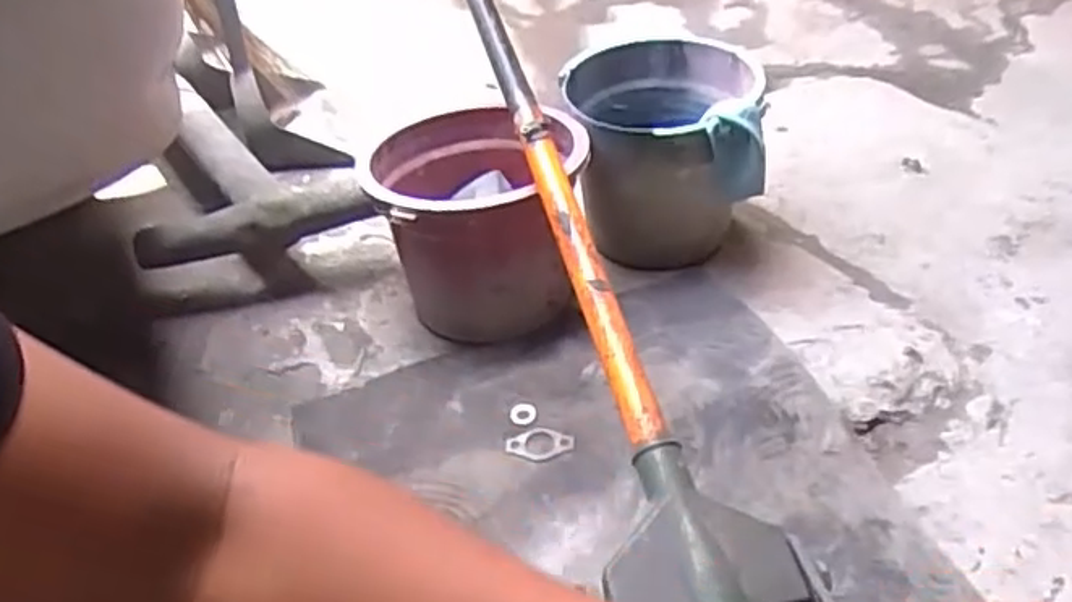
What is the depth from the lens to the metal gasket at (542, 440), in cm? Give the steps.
Edge pixels: (507, 438), (573, 450)
Physical size across the view ≈ 7.4 cm
Size in pixels = √((573 − 507)² + (450 − 438)²) = 67 px
Focal length ≈ 920 px
Distance = focal length × physical size / size in pixels = 920 × 7.4 / 67 = 101.6 cm
